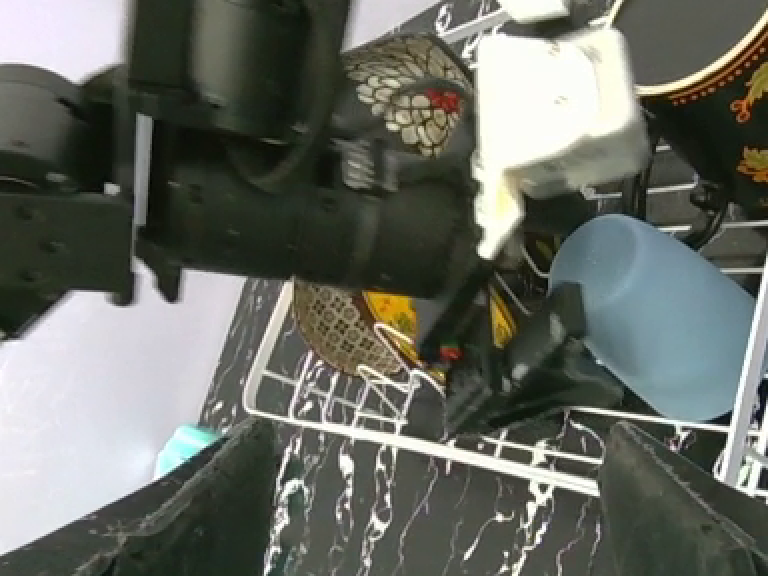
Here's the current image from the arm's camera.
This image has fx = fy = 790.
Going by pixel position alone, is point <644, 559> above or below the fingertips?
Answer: below
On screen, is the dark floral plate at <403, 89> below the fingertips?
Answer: no
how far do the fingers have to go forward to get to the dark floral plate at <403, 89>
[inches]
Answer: approx. 13.9 in
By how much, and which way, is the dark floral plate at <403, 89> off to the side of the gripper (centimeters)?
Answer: 2.0 cm to the left
